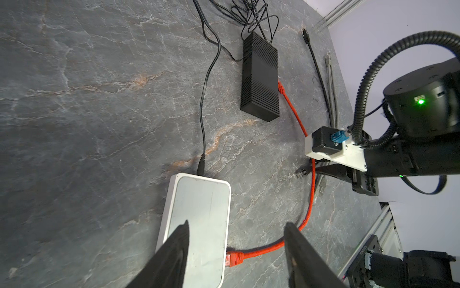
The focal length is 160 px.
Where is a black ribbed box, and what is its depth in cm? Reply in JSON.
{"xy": [259, 84], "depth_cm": 27.0}
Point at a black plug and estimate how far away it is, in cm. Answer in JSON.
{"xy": [200, 171], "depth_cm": 19.2}
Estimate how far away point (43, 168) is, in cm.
13.1
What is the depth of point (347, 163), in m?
0.236
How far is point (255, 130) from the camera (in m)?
0.279
